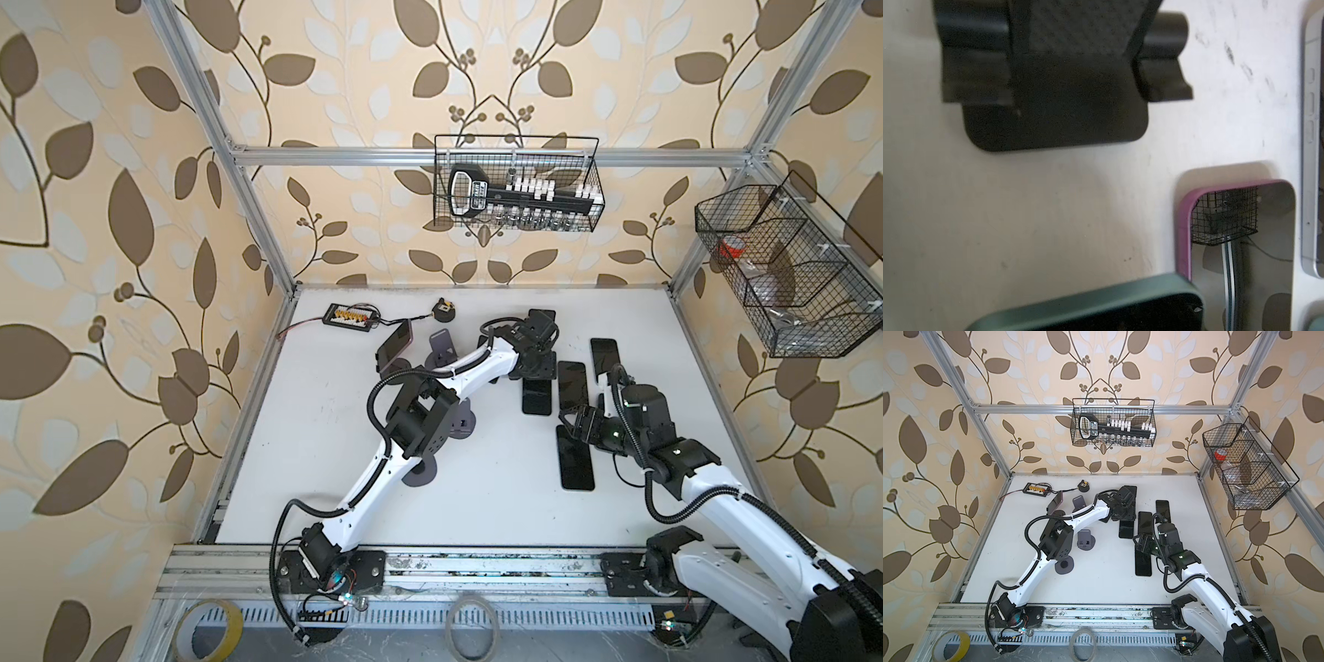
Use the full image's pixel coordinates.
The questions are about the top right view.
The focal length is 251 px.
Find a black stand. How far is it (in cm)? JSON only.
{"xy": [1058, 99], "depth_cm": 9.1}
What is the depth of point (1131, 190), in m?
0.11
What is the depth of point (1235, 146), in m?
0.13
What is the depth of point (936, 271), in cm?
8.9
